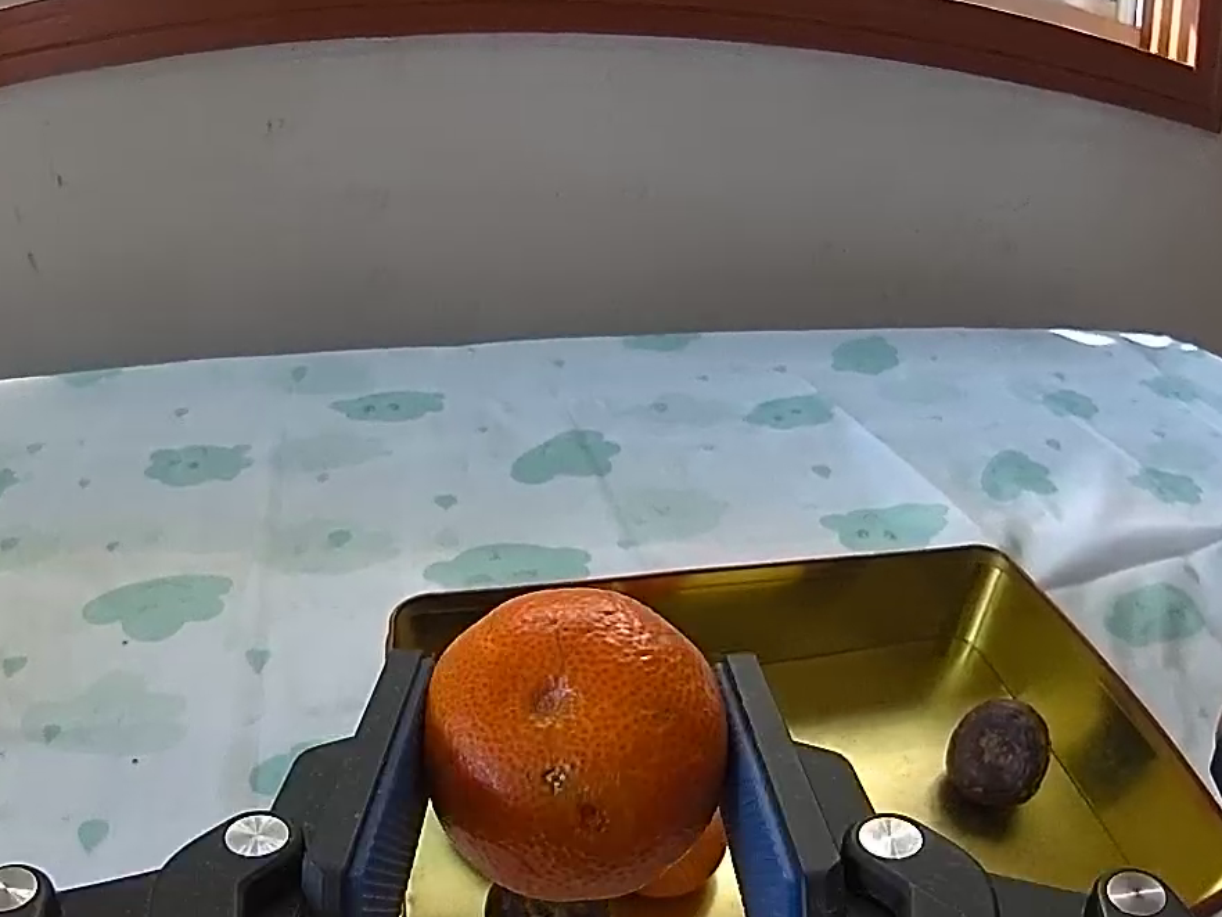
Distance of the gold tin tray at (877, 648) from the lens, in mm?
326
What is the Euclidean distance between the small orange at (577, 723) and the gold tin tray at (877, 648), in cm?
26.6
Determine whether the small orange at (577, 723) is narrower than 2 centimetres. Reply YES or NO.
NO.
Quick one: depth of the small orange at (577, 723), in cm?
9.6
